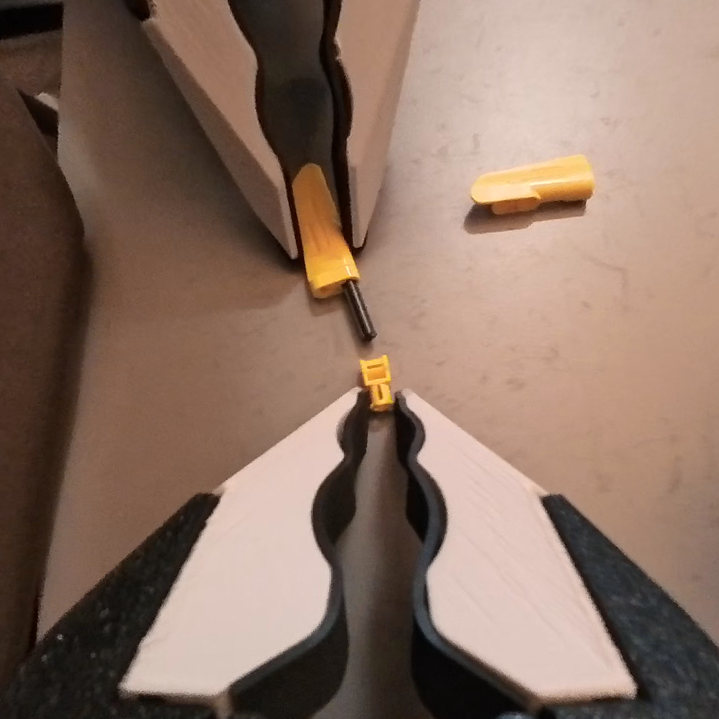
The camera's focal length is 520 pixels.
### Depth-wise, which is further back, the spot at (117, 496) or the spot at (465, 201)? Return JSON.
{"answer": "spot at (465, 201)"}

### Is the spot at (497, 217) in excess of 9 centimetres from the lens? Return JSON.
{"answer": true}

### please estimate depth for the spot at (463, 169)
(Unit: centimeters) Return JSON.
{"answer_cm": 18.4}

### Does the spot at (166, 8) lie beyond 10 centimetres of the camera? Return JSON.
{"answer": true}

### Where along the depth axis is the spot at (324, 363), counting from the camera? (Unit: centimeters) Return JSON.
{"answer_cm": 16.2}

